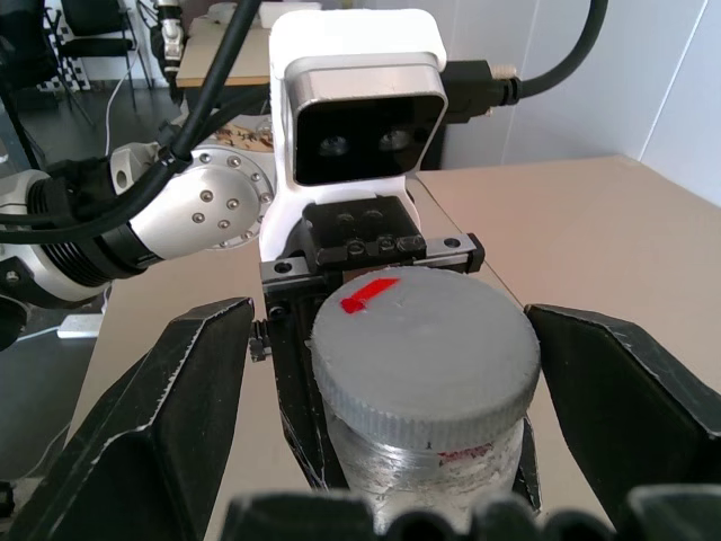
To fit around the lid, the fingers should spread four centimetres.
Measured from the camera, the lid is nine centimetres away.
